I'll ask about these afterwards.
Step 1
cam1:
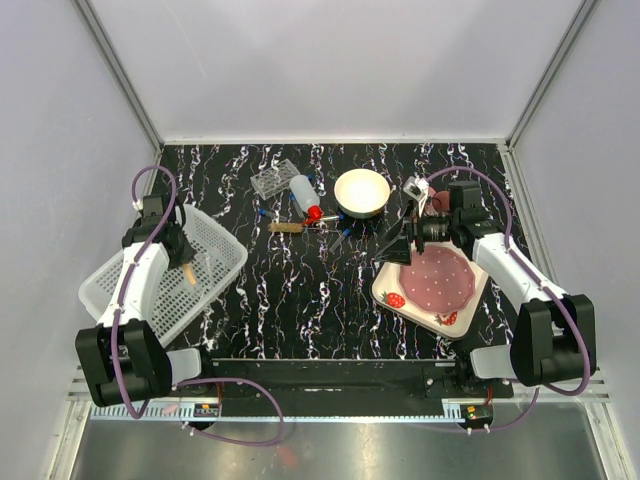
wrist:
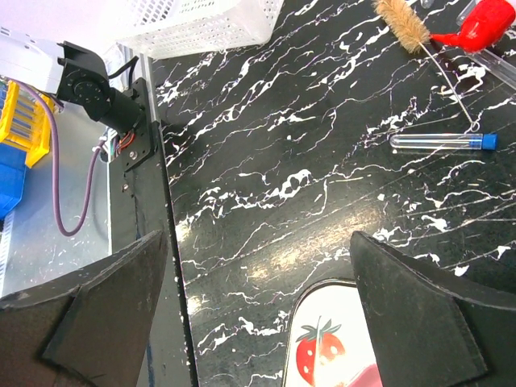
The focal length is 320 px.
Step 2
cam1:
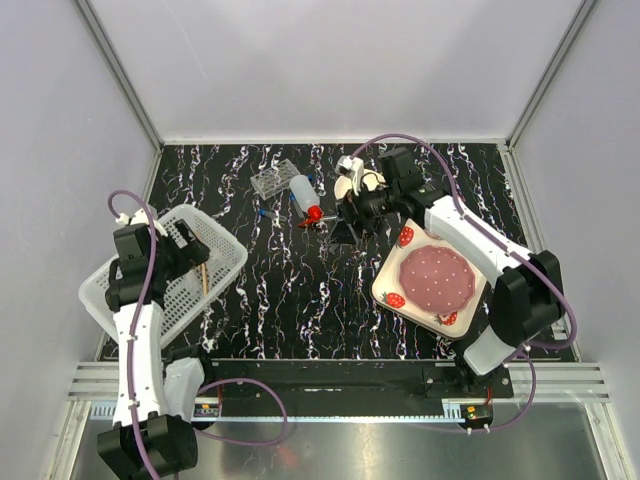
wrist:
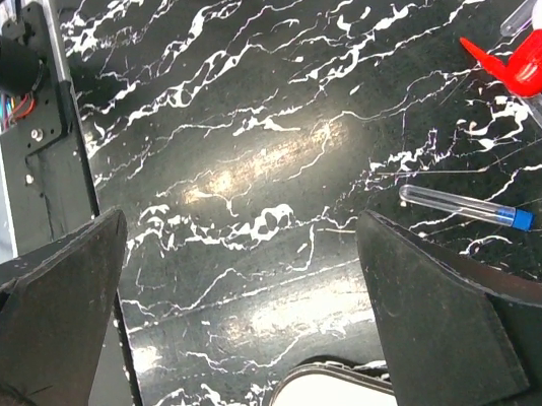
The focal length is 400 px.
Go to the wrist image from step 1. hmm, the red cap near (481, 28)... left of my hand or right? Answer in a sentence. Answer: With the gripper as reference, the red cap near (481, 28) sits to the right.
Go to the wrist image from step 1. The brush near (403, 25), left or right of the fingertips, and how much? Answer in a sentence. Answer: The horizontal offset in the image from the tool tip to the brush near (403, 25) is 15.6 cm right.
